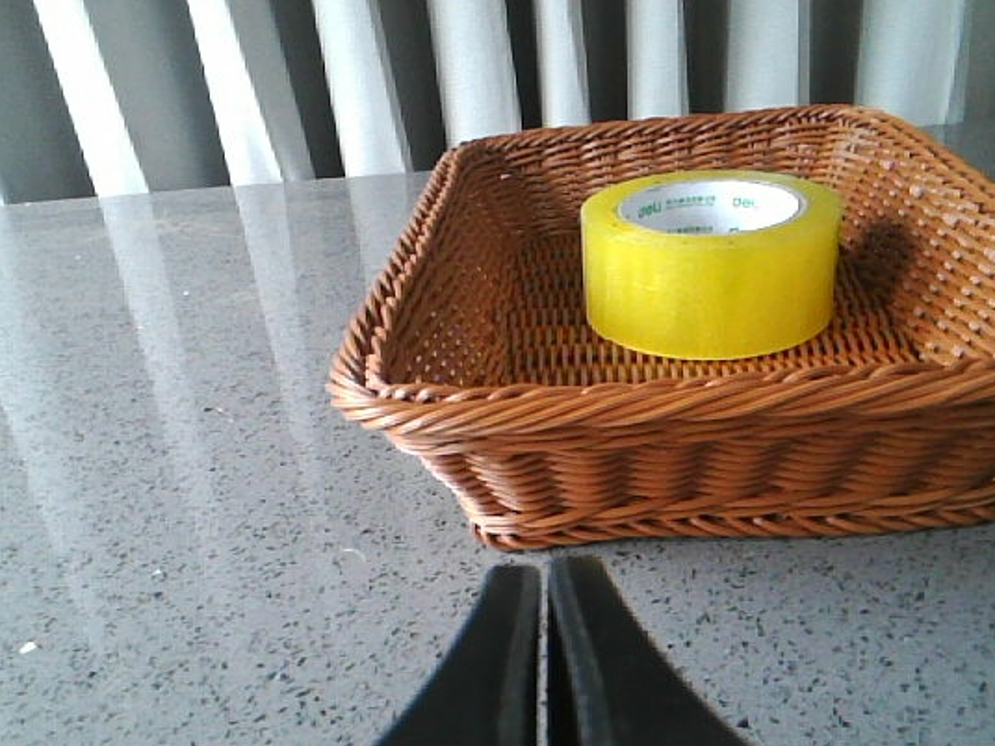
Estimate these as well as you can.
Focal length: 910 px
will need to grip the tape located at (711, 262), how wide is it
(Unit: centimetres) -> ~10.7 cm.
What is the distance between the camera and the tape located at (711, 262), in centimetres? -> ~35.6 cm.
